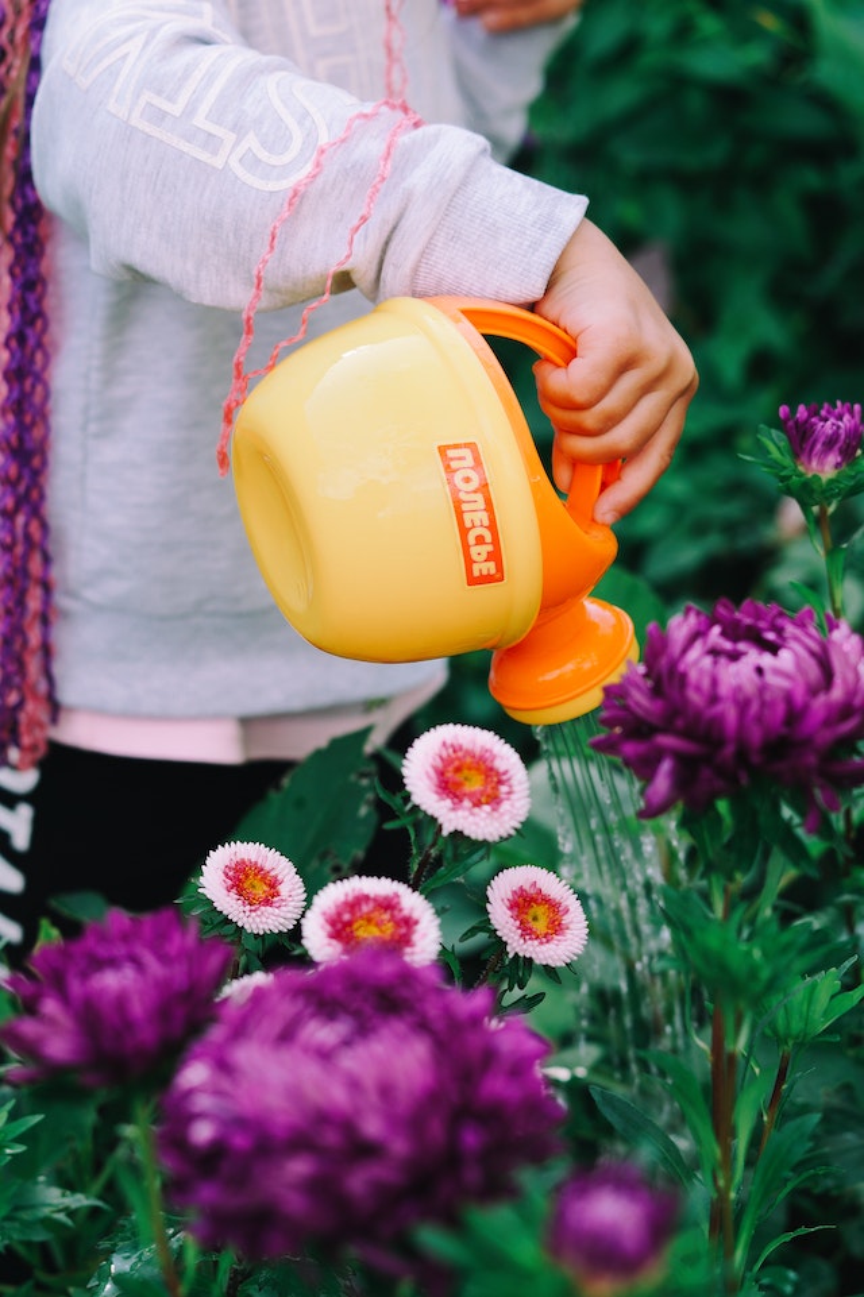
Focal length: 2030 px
**Given the magenta flower at 351,1110 and the yellow watering can, return the one farther from the camera.**
The yellow watering can

**Not the length, the width: how wide is the magenta flower at 351,1110? [centimetres]**
9.6 centimetres

